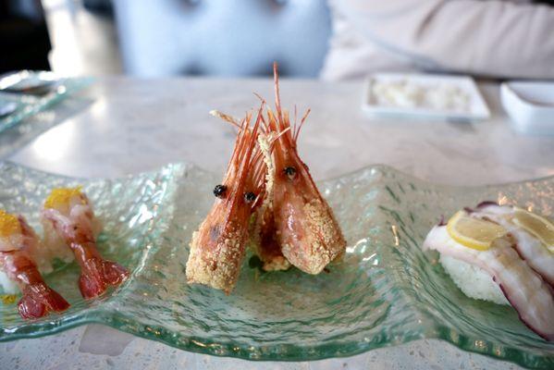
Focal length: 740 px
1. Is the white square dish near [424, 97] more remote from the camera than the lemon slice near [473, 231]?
yep
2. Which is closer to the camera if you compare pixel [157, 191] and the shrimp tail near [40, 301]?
Of pixel [157, 191] and the shrimp tail near [40, 301], nearest the camera position is the shrimp tail near [40, 301].
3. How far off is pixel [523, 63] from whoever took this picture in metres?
Pixel [523, 63] lies at roughly 0.721m from the camera.
